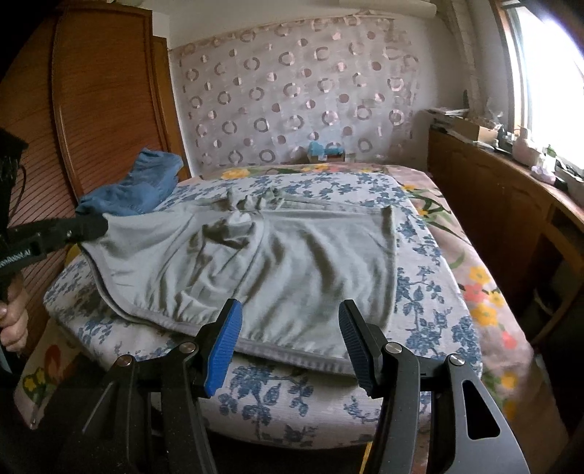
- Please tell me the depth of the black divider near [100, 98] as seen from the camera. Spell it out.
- Not visible
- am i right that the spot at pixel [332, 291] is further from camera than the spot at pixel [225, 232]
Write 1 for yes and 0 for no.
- 0
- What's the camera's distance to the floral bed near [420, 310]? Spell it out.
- Eighteen centimetres
